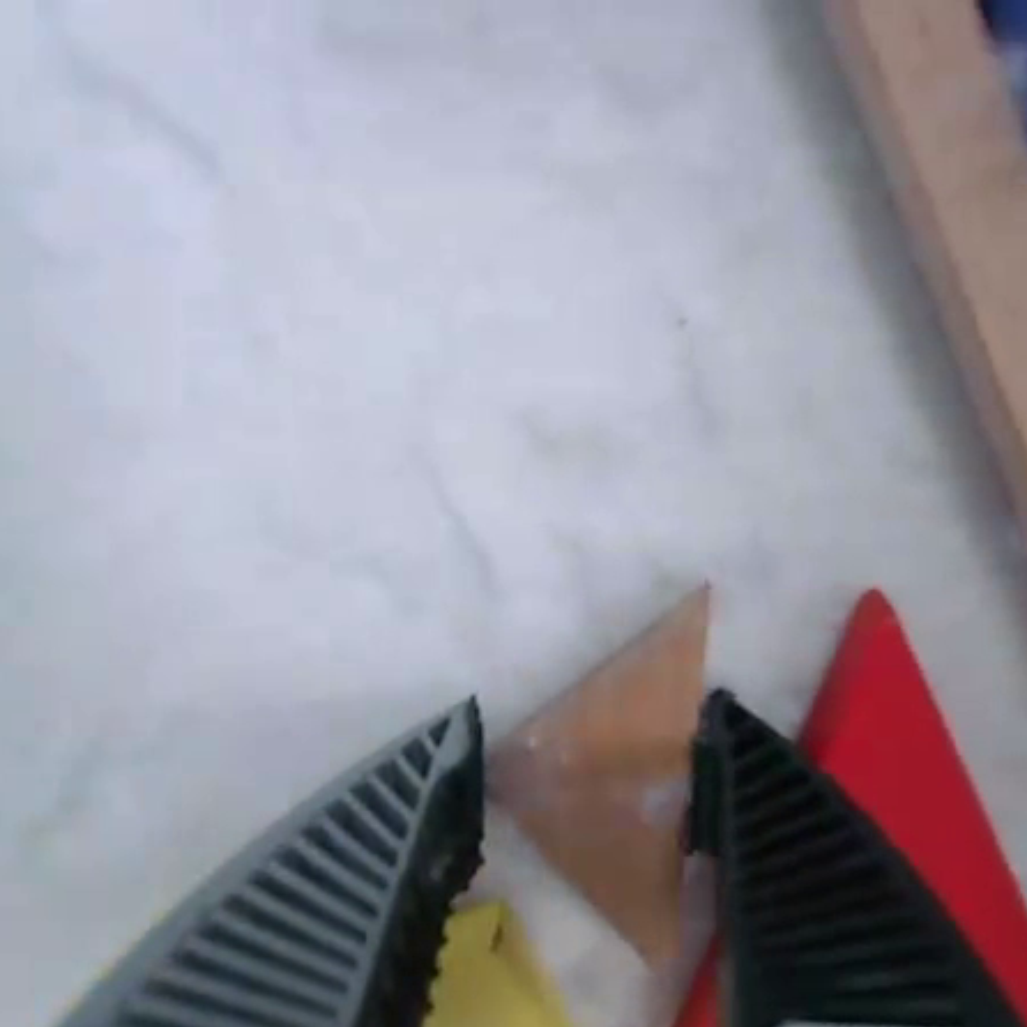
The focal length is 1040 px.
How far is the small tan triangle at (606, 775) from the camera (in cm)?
11.6
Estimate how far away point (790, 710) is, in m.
0.122
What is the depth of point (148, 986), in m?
0.083
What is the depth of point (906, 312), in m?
0.108
